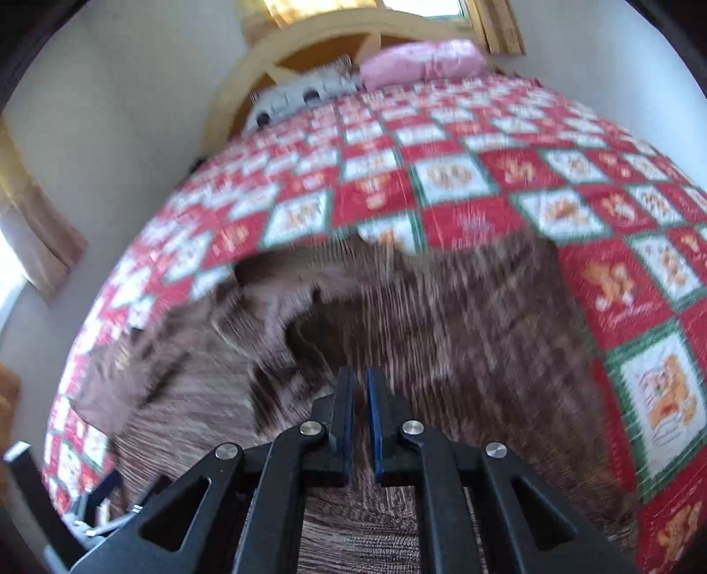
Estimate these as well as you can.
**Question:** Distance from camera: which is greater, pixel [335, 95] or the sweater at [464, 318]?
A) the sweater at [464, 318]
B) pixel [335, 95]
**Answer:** B) pixel [335, 95]

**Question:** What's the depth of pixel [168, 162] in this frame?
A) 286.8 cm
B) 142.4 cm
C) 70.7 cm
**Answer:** B) 142.4 cm

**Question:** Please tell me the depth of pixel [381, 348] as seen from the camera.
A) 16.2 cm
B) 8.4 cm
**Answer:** A) 16.2 cm

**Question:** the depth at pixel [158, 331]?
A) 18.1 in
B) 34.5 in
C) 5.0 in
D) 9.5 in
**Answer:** D) 9.5 in

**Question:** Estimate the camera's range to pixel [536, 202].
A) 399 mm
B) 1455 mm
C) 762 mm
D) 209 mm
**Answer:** D) 209 mm

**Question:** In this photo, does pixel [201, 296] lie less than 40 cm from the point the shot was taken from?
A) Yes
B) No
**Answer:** A) Yes

